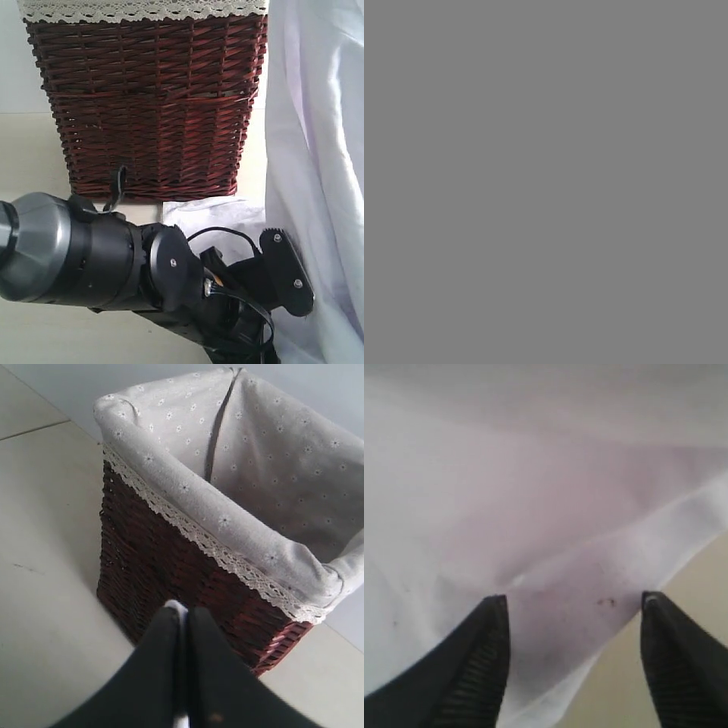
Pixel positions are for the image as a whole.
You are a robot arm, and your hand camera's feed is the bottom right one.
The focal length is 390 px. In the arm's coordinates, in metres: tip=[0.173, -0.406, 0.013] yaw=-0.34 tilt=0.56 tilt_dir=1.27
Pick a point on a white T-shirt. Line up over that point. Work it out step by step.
White T-shirt: pixel (555, 503)
Where the gripper would land: (574, 619)
Error right in the image ~ -0.008 m
Error up in the image ~ 0.044 m
Image right, in the arm's axes = (cos(yaw), sin(yaw)) = (cos(-0.34), sin(-0.34)) = (0.943, -0.333)
Image up, in the arm's axes = (-sin(yaw), cos(yaw)) = (0.333, 0.943)
Move = error right * image right + error up * image up = -0.008 * (0.943, -0.333) + 0.044 * (0.333, 0.943) = (0.007, 0.044) m
Goal = tip + move = (0.173, -0.406) + (0.007, 0.044) = (0.180, -0.362) m
Length of the move = sqrt(0.007**2 + 0.044**2) = 0.045 m
Already lined up (within 0.02 m)? 0.045 >= 0.02, so no
